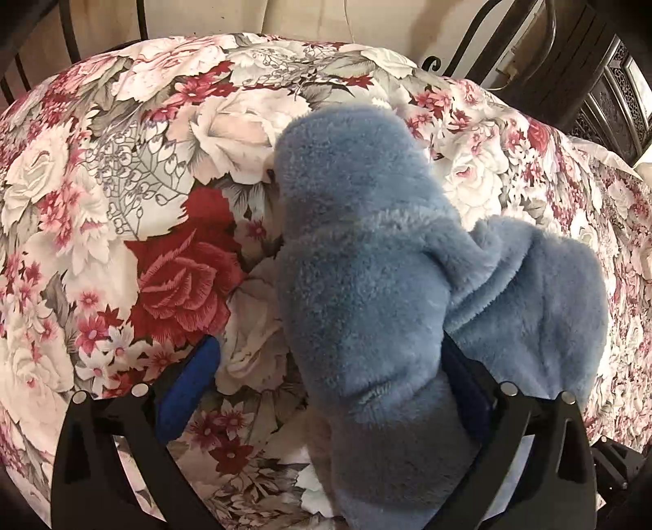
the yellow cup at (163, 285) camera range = Yellow cup not found.
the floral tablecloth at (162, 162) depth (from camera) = 105 mm.
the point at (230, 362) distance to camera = 99 mm.
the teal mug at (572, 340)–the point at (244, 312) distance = No teal mug in this image.
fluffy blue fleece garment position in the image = (366, 265)
